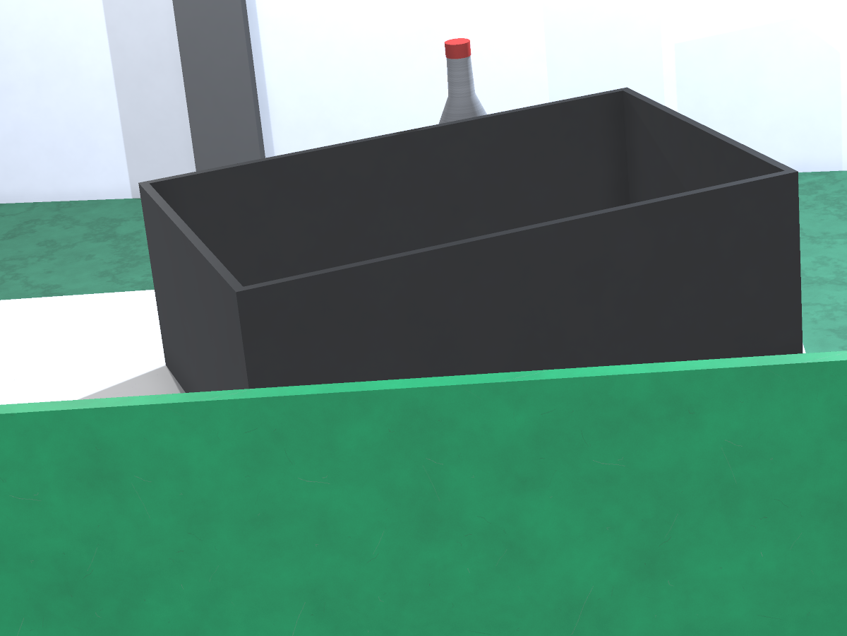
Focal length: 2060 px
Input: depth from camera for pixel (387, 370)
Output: About 2.01 m from the camera.
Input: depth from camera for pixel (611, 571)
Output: About 1.81 m from the camera.
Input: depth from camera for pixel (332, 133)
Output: About 4.83 m from the camera.
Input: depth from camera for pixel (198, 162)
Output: About 4.82 m from the camera.
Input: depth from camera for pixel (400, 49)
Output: About 4.73 m from the camera.
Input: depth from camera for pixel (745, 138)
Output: About 4.68 m from the camera.
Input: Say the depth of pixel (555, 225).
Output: The depth is 2.03 m.
